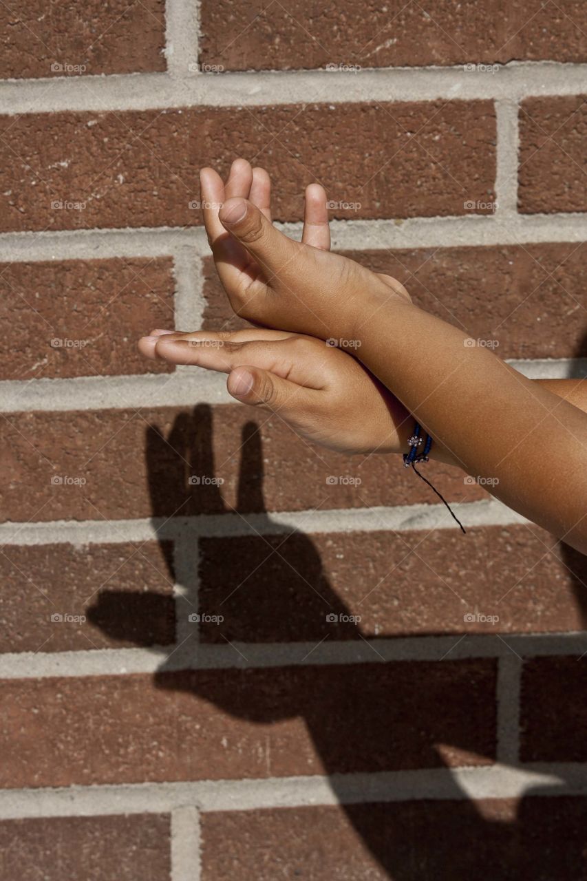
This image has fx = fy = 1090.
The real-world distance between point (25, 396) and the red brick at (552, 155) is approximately 303 millimetres.
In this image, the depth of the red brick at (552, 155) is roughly 562 millimetres.
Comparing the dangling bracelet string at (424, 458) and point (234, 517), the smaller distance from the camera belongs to the dangling bracelet string at (424, 458).
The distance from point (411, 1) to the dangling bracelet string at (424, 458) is 237 millimetres.
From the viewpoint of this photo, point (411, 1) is 552 millimetres away.
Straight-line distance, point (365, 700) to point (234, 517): 128 millimetres.
